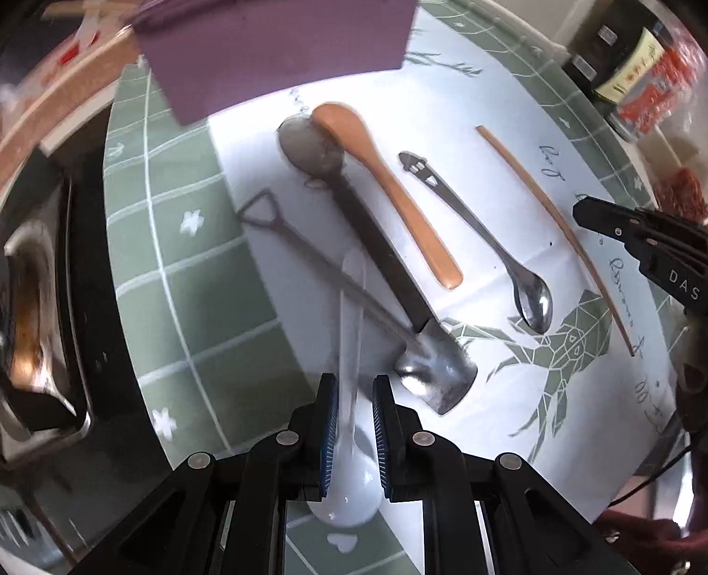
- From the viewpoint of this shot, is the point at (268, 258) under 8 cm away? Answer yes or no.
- No
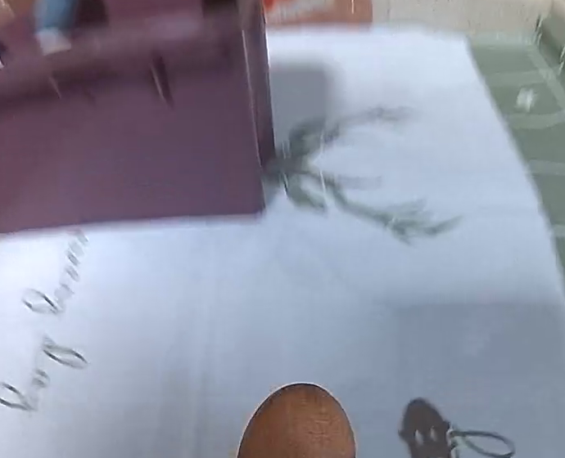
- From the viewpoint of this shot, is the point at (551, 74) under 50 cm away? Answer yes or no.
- Yes
